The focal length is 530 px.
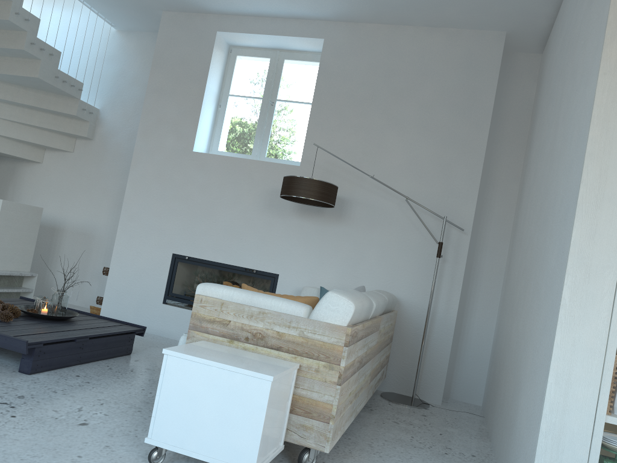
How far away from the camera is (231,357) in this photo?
232cm

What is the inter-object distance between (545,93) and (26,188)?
569 centimetres

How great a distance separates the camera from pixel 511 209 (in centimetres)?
482

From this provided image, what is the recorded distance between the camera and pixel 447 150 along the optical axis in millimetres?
4633

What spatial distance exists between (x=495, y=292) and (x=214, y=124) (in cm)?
325

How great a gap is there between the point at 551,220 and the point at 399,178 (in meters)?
2.07

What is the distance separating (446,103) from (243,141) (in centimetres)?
206

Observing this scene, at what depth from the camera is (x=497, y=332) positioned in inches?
177

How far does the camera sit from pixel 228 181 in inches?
202

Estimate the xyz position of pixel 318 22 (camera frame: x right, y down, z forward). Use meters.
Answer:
(0.09, -2.04, 5.06)

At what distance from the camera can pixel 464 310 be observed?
4.84 meters

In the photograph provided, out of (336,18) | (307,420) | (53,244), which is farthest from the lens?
(53,244)

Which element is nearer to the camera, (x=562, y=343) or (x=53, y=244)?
(x=562, y=343)

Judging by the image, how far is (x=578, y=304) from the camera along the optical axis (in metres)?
2.13

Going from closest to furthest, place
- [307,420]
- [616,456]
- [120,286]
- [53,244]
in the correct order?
[616,456] → [307,420] → [120,286] → [53,244]

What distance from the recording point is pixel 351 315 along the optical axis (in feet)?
8.16

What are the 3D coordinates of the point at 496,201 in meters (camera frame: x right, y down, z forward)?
(1.71, -0.33, 4.86)

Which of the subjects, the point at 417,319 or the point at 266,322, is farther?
the point at 417,319

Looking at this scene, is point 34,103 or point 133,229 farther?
point 34,103

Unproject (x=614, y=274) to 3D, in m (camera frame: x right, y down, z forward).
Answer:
(1.21, 0.14, 2.11)

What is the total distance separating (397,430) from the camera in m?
3.46

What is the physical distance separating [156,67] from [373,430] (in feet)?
13.6

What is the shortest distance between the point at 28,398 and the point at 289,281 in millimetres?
2509
